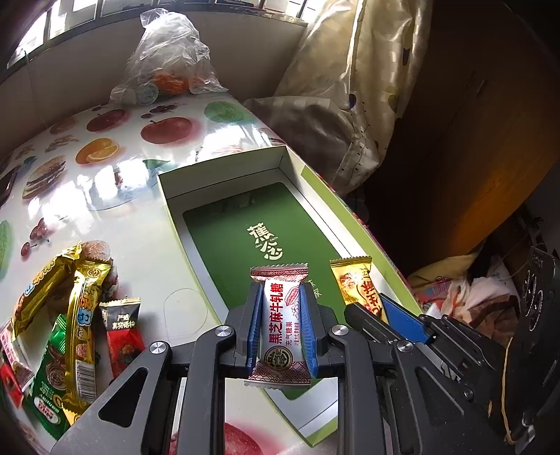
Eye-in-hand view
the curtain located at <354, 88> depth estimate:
419 mm
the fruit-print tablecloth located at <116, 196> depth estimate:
184 mm
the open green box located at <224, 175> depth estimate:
217 mm
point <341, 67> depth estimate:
479 mm
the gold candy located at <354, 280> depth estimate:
157 mm
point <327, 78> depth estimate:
513 mm
